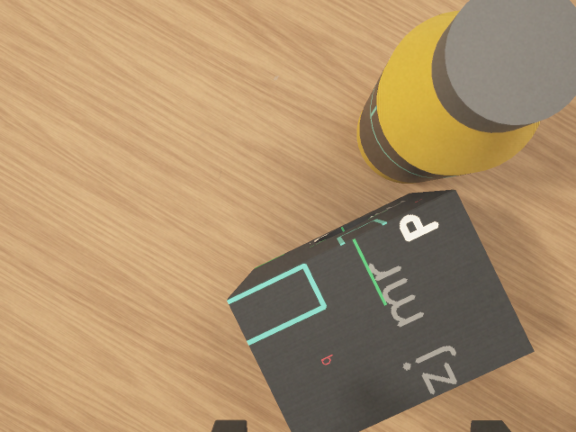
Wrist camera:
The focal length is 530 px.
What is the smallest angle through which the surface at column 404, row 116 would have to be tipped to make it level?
68 deg
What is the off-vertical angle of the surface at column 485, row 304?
90 deg
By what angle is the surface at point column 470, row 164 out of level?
69 deg
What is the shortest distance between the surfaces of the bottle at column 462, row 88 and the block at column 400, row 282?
0.4 centimeters
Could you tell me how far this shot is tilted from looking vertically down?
3 deg
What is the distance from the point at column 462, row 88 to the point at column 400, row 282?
7.3 centimeters
